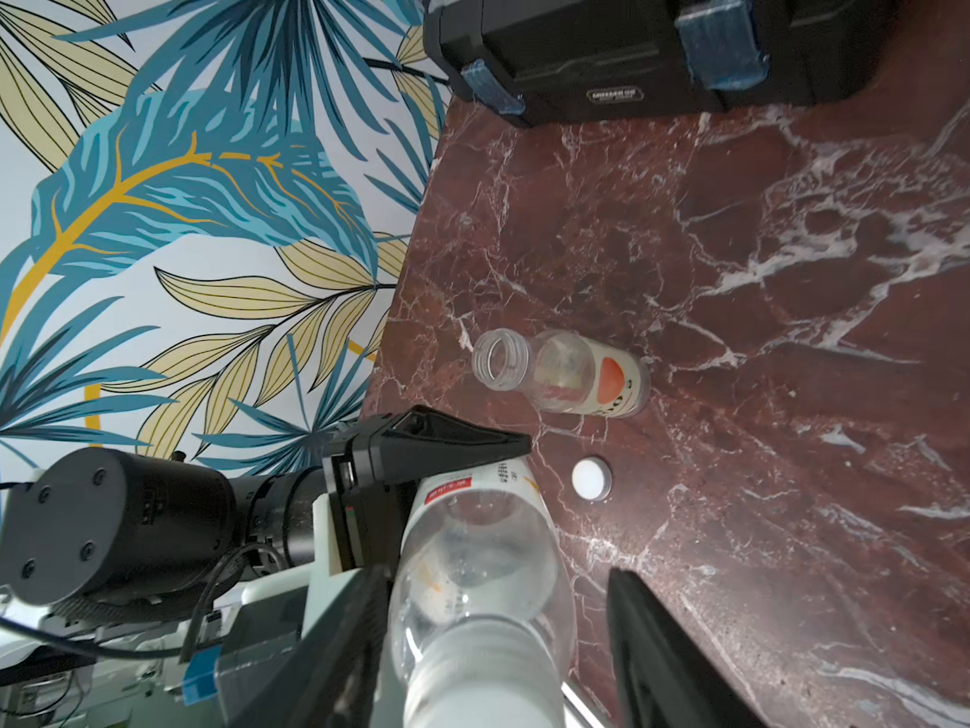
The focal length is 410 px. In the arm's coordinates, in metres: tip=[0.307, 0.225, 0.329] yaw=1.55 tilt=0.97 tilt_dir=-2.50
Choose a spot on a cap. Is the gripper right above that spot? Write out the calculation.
Cap: pixel (480, 684)
Where the gripper would land: (763, 506)
Gap right in the picture ≈ -0.003 m
Gap up in the picture ≈ -0.017 m
Picture right, in the arm's axes = (cos(yaw), sin(yaw)) = (cos(1.55), sin(1.55)) = (0.021, 1.000)
Picture up, in the arm's axes = (-sin(yaw), cos(yaw)) = (-1.000, 0.021)
Move = gap right × picture right + gap up × picture up = -0.003 × (0.021, 1.000) + (-0.017) × (-1.000, 0.021) = (0.017, -0.003) m
New position = tip + move = (0.307, 0.225) + (0.017, -0.003) = (0.324, 0.222) m
Length of the move = √(0.017² + (-0.003)²) = 0.017 m
Lined up (within 0.02 m)? 0.017 < 0.02, so yes
